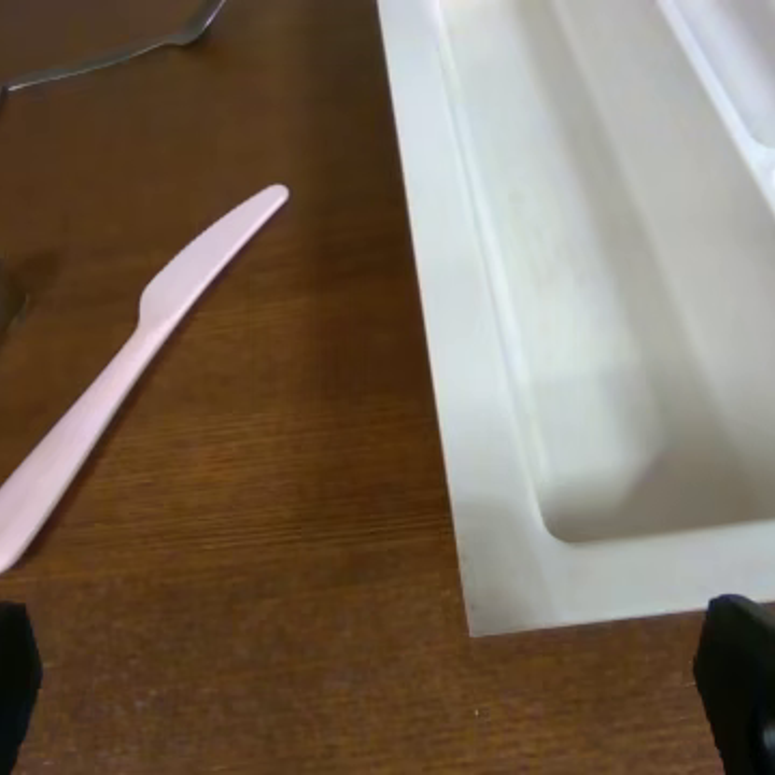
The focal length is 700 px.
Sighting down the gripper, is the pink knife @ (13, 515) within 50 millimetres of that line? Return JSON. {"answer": false}
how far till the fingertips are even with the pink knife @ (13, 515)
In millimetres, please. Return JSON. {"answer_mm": 108}
